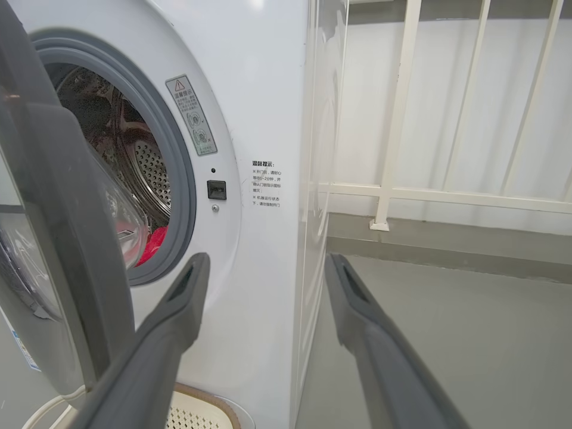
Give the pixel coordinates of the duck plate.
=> I don't see a duck plate.
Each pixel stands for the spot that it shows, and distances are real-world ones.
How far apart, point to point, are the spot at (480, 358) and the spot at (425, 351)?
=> distance from the spot at (480, 358) to the spot at (425, 351) is roughly 127 millimetres
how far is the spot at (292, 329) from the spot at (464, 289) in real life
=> Straight-line distance, the spot at (464, 289) to the spot at (292, 329): 862 millimetres.
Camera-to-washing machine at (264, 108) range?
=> The camera is separated from the washing machine at (264, 108) by 275 millimetres.
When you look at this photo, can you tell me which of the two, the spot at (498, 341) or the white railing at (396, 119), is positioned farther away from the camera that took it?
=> In terms of distance to the camera, between the spot at (498, 341) and the white railing at (396, 119) the larger belongs to the white railing at (396, 119).
